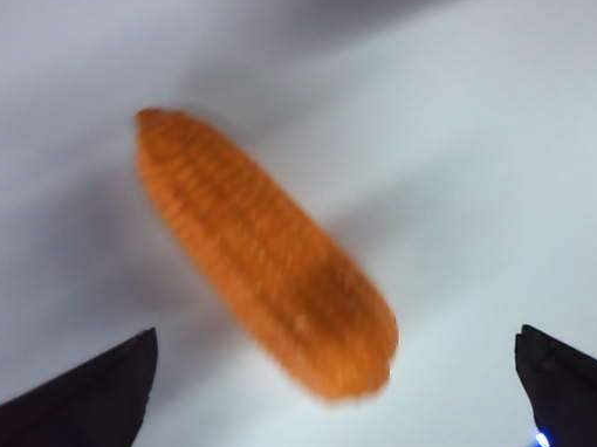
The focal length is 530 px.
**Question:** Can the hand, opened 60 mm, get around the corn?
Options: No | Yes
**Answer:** Yes

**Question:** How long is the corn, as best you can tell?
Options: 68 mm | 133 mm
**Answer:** 133 mm

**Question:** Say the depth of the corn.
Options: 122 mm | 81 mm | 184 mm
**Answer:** 184 mm

